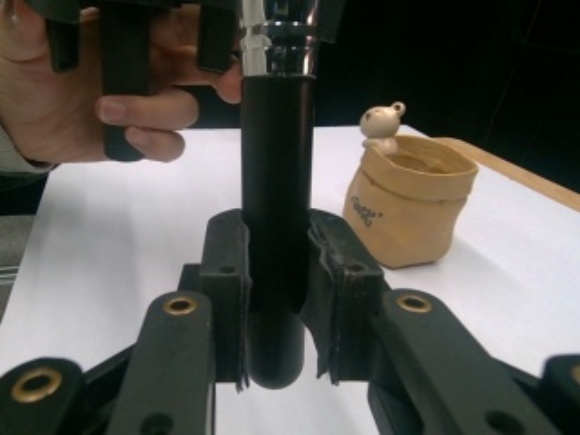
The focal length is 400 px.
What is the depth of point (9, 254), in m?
1.281
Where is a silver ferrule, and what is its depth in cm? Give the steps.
Location: (280, 26)
Opposite edges: (241, 38), (318, 38)
Size in pixels = 318 - 241 = 77 px
True size ~ 1.5 cm
Depth = focal length * true size / size in pixels = 400 * 1.5 / 77 = 7.8 cm
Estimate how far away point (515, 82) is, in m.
1.249
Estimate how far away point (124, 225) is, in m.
0.310
